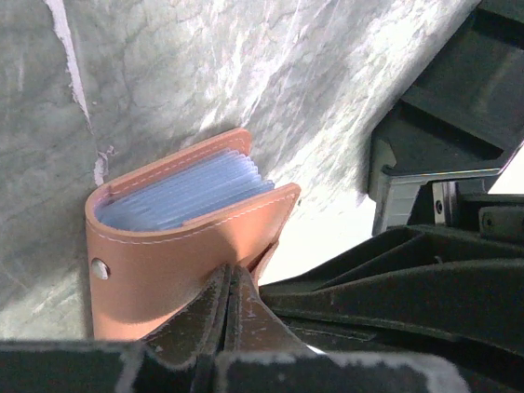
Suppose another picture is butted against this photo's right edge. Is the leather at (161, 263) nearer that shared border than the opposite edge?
no

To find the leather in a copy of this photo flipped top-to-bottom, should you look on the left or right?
left

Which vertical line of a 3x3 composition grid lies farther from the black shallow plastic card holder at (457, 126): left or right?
left

